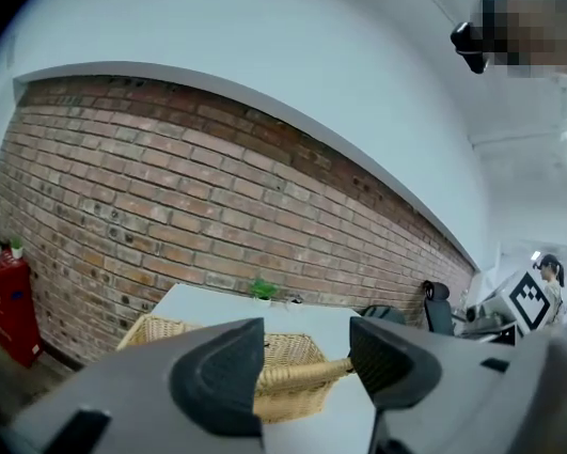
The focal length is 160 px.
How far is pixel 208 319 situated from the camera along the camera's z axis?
37.4 centimetres

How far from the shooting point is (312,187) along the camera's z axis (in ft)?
2.135

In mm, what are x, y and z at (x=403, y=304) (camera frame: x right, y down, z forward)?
(838, 548, 875)

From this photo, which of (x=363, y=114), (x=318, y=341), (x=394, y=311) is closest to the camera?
(x=318, y=341)

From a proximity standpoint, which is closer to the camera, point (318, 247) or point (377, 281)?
point (318, 247)

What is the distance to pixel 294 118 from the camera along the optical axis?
20.50 inches

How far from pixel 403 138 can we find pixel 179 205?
39.93 inches

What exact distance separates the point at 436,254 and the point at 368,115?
1.242 meters

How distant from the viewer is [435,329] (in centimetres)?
64.6

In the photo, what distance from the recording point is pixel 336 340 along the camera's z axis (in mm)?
412

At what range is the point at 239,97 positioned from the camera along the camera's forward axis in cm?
48.7

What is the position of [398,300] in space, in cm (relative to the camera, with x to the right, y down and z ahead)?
(77.3, 49.5, 85.6)

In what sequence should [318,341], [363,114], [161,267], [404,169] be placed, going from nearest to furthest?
[318,341], [161,267], [363,114], [404,169]

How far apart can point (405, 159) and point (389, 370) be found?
0.895m

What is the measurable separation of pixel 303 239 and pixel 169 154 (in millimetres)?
594

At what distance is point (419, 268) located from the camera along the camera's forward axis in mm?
914

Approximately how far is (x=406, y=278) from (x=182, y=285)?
1.243 meters

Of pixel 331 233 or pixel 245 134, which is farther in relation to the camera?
pixel 331 233

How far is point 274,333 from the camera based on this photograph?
26.6 cm

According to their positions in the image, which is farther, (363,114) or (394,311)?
(394,311)

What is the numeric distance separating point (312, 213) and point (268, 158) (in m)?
0.273

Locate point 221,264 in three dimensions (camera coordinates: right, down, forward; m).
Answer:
(-0.223, 0.130, 0.558)

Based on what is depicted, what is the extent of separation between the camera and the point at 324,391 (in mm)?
144
